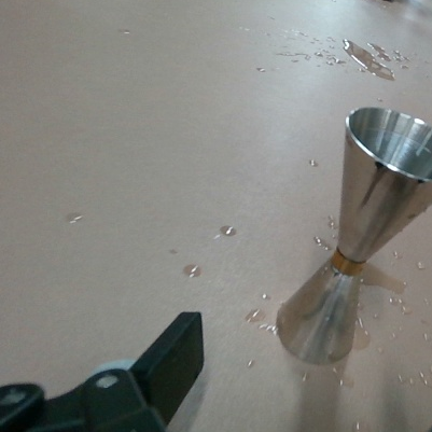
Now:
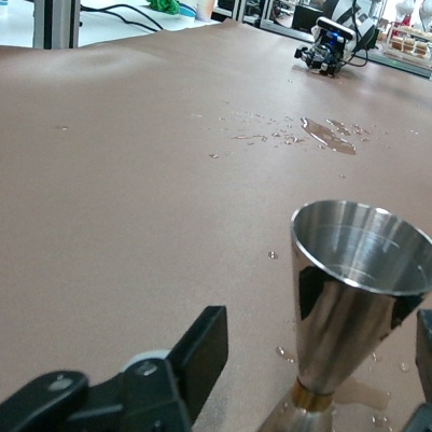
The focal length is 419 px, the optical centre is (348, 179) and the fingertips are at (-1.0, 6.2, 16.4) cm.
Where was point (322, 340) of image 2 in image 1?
[361, 214]
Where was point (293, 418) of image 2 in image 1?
[331, 278]
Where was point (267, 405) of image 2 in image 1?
[305, 276]
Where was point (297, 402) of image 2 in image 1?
[335, 266]
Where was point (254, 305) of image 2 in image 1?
[297, 202]
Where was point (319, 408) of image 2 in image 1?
[352, 273]
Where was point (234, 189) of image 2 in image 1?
[279, 102]
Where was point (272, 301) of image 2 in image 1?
[311, 200]
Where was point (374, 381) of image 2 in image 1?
[393, 273]
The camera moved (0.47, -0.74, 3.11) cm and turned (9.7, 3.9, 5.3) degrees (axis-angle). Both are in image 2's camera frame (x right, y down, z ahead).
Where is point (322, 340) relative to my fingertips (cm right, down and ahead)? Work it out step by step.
In image 1: (361, 214)
Lens distortion: small
Without the rotation = (361, 214) rotated by (-9.7, -3.9, -5.3) degrees = (339, 287)
Disparity in y = 287 - 340 = -53 px
Pixels from centre = 287 - 179 = 108 px
Depth = (focal length * move down - pixels from centre * move ahead) / disparity = (419 * (-0.74) - 108 * 3.11) / (-53) = (-310.06 - 335.88) / (-53) = -645.94 / (-53) = 12.2 cm
Right of the camera = (x - centre x) * depth / focal length = (322 - 348) * 12.2 / 419 = -0.8 cm
Down from the camera = (y - centre y) * depth / focal length = (340 - 179) * 12.2 / 419 = 4.7 cm
Offset = (right, down, depth) - fingertips = (-0.8, 4.7, 12.2) - (-1.0, 6.2, 16.4) = (0.2, -1.5, -4.2) cm
If I closed now, would that point be between the fingertips? no
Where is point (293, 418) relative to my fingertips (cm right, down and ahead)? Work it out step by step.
In image 1: (331, 278)
Lens distortion: small
Without the rotation = (331, 278) rotated by (-9.7, -3.9, -5.3) degrees = (314, 360)
Disparity in y = 360 - 418 = -58 px
Pixels from centre = 360 - 179 = 181 px
Depth = (focal length * move down - pixels from centre * move ahead) / disparity = (419 * (-0.74) - 181 * 3.11) / (-58) = (-310.06 - 562.91) / (-58) = -872.97 / (-58) = 15.1 cm
Right of the camera = (x - centre x) * depth / focal length = (293 - 348) * 15.1 / 419 = -2.0 cm
Down from the camera = (y - centre y) * depth / focal length = (418 - 179) * 15.1 / 419 = 8.6 cm
Offset = (right, down, depth) - fingertips = (-2.0, 8.6, 15.1) - (-1.0, 6.2, 16.4) = (-1.0, 2.4, -1.3) cm
If I closed now, would that point be between the fingertips? no
